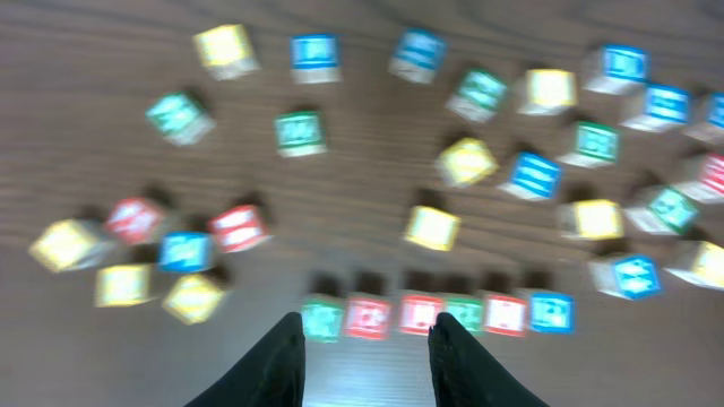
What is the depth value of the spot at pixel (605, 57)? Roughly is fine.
324 millimetres
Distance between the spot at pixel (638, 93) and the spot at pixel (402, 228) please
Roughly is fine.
253 millimetres
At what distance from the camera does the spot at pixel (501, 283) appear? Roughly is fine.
331 millimetres
